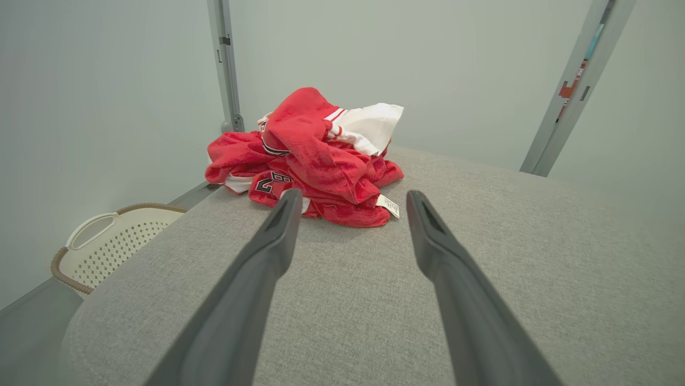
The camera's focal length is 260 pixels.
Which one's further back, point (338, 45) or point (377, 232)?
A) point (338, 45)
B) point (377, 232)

A

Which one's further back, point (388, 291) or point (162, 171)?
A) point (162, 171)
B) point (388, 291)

A

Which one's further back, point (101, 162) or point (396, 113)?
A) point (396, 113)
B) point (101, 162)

B

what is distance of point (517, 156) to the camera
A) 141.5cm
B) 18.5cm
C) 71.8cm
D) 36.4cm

C

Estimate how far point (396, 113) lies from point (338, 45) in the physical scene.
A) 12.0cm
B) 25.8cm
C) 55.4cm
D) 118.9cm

C

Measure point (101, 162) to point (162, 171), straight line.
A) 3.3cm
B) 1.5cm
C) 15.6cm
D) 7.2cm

C

